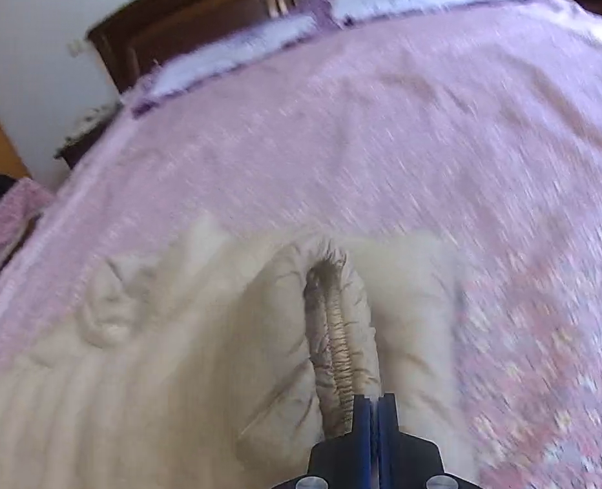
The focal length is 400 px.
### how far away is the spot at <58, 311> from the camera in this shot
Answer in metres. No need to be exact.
0.43 m.

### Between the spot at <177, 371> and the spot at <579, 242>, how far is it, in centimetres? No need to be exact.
26 cm.

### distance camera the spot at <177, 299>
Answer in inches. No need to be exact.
11 in.

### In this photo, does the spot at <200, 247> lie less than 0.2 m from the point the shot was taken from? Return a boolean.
False

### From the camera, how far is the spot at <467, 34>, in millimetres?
723 mm.

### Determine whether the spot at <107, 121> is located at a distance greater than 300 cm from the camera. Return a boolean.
False

